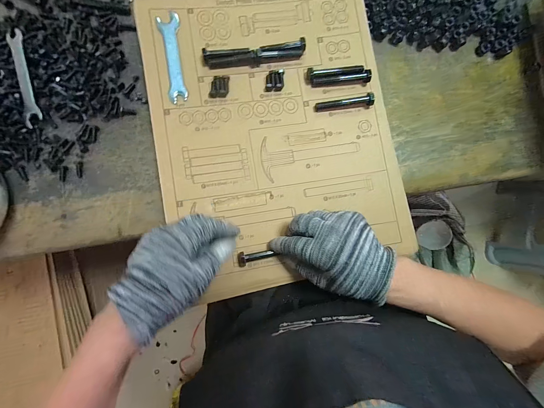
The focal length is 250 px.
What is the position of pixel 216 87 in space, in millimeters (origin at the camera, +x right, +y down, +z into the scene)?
(-70, -148, 312)

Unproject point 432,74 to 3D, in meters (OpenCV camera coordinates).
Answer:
(0.242, -0.195, 0.371)

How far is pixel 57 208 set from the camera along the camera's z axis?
1.033 feet

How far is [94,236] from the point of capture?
12.33 inches

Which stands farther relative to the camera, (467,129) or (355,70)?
(467,129)

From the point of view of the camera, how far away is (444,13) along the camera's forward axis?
1.185 feet

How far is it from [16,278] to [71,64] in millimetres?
552

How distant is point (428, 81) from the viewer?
0.371 m

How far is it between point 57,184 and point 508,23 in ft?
2.231

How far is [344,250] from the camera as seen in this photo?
235 mm

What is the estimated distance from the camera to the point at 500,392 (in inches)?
6.50

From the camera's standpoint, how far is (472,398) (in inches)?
6.47

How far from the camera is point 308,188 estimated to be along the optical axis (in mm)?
316

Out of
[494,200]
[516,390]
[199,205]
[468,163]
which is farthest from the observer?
[494,200]

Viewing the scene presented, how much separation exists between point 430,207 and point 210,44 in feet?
3.196

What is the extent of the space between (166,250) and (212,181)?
0.383 feet

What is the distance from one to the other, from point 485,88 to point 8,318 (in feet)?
3.472

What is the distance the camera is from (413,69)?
36.9cm

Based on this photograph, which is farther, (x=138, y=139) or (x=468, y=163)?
(x=468, y=163)

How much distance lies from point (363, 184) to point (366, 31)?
0.688 ft

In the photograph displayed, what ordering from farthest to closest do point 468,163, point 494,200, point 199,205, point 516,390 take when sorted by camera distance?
1. point 494,200
2. point 468,163
3. point 199,205
4. point 516,390

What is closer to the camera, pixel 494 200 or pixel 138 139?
pixel 138 139

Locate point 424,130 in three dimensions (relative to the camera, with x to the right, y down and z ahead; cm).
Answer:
(22.8, -11.1, 36.8)
